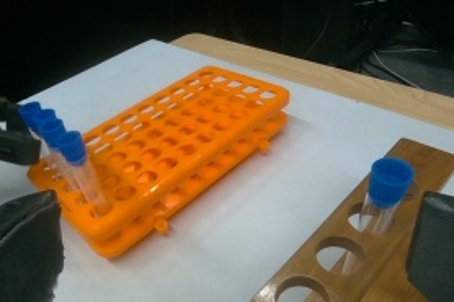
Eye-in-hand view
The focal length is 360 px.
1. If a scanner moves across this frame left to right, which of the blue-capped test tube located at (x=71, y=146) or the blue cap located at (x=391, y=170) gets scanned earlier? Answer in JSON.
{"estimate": "the blue-capped test tube"}
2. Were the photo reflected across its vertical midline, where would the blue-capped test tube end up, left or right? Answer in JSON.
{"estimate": "right"}
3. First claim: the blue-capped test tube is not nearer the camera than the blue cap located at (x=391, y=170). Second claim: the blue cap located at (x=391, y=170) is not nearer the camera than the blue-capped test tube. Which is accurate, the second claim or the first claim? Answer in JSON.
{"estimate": "the first claim"}
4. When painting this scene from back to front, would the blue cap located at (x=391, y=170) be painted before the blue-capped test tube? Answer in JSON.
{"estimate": "no"}
